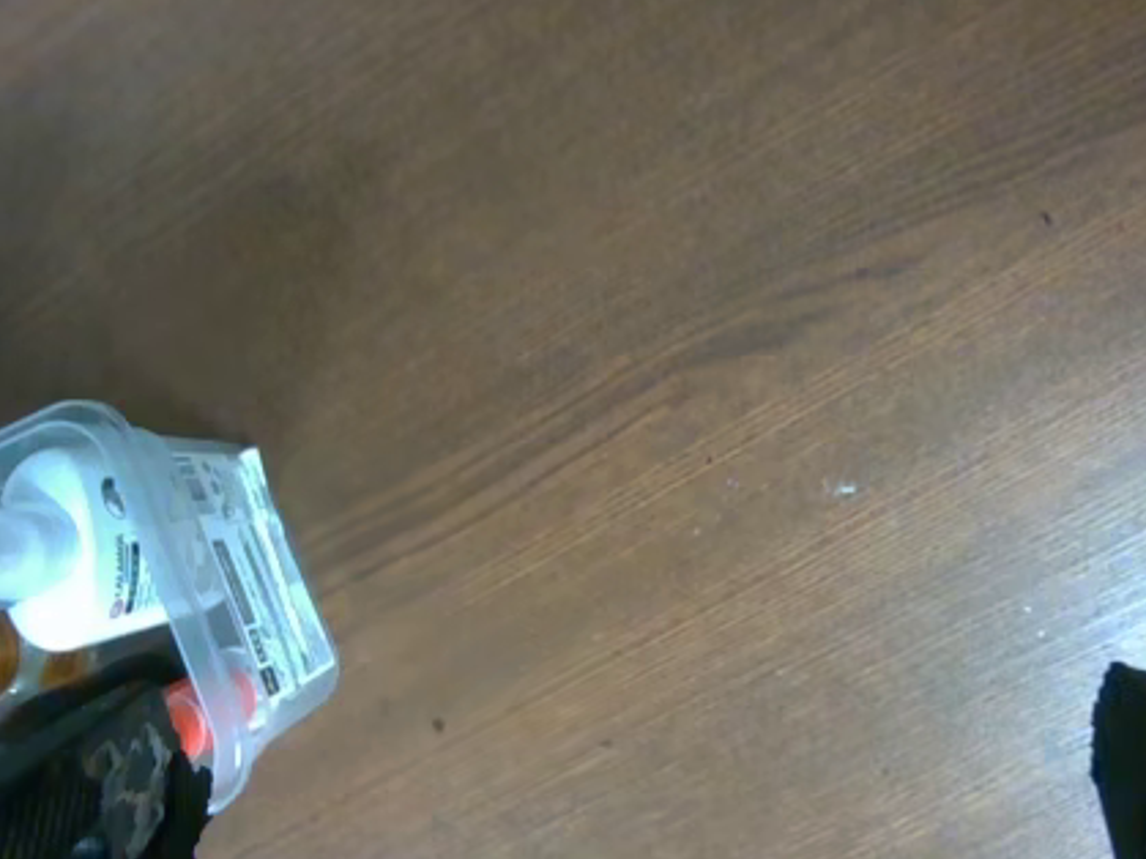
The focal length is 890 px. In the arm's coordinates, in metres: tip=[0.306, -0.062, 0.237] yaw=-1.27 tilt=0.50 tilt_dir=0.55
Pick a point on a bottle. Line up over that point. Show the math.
Bottle: at (34, 556)
Going straight down, the gripper lands at: (690, 535)
Error right in the image ~ -0.184 m
Error up in the image ~ 0.000 m
Image right, in the arm's axes = (cos(yaw), sin(yaw)) = (cos(-1.27), sin(-1.27)) = (0.296, -0.955)
Image up, in the arm's axes = (-sin(yaw), cos(yaw)) = (0.955, 0.296)
Move = error right * image right + error up * image up = -0.184 * (0.296, -0.955) + 0.000 * (0.955, 0.296) = (-0.054, 0.176) m
Target = tip + move = (0.306, -0.062) + (-0.054, 0.176) = (0.252, 0.114) m
Length of the move = sqrt((-0.054)**2 + 0.176**2) = 0.184 m
Already lined up (within 0.02 m)? 0.184 >= 0.02, so no
